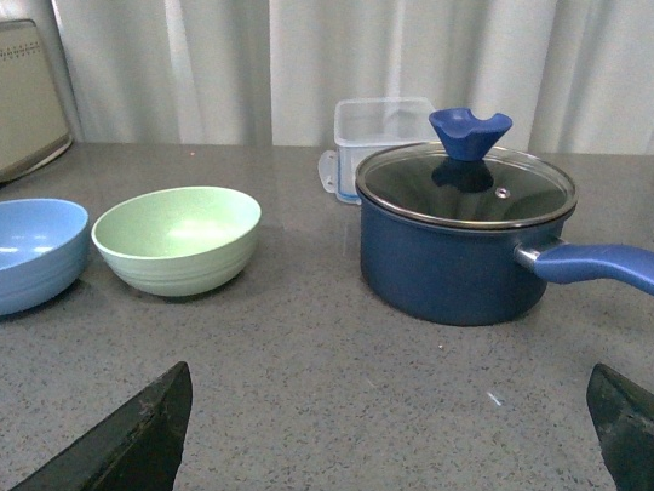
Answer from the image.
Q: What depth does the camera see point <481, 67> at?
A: 27.7 inches
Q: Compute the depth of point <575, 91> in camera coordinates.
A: 28.5 inches
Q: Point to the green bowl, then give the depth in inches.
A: <177, 238>, 18.1 inches
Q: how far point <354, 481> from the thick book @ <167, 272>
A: I don't see any thick book in this image.
